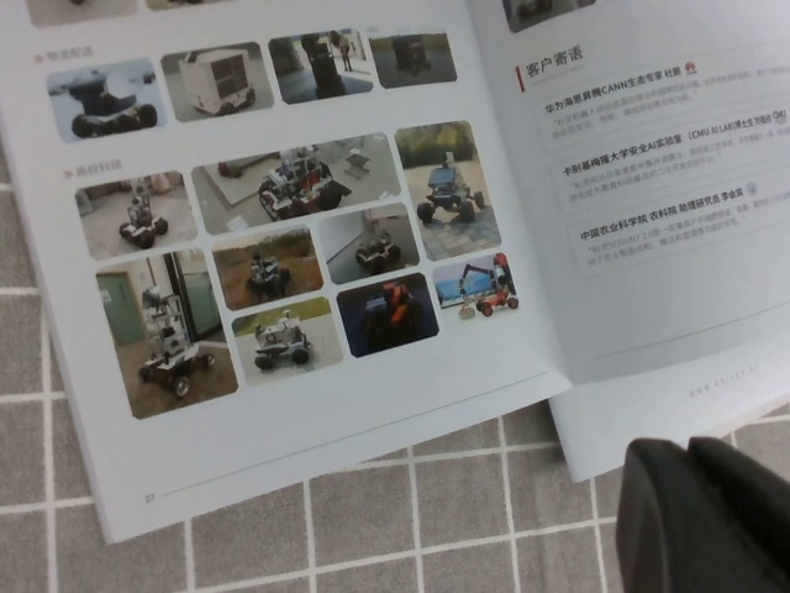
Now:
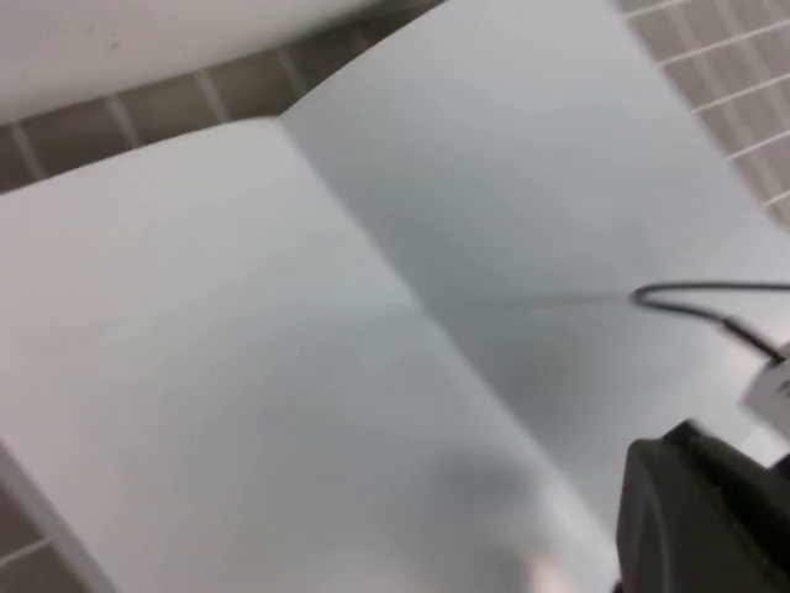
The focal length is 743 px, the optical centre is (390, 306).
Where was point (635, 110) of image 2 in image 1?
out of view
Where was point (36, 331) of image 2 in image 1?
out of view
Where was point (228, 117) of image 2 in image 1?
out of view
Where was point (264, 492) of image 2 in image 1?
[221, 147]
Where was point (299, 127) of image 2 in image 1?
out of view
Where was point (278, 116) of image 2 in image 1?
out of view
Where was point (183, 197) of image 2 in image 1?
out of view
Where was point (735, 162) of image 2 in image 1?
out of view
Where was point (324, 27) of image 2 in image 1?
out of view
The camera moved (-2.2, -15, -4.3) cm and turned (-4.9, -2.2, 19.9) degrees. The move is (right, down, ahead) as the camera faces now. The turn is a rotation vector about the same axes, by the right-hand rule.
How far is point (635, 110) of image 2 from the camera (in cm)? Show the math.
Match in image 1: out of view, so can't triangulate
Estimated depth ≈ 40.8 cm
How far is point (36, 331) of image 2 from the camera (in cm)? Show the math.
Match in image 1: out of view, so can't triangulate
Estimated depth ≈ 34.0 cm
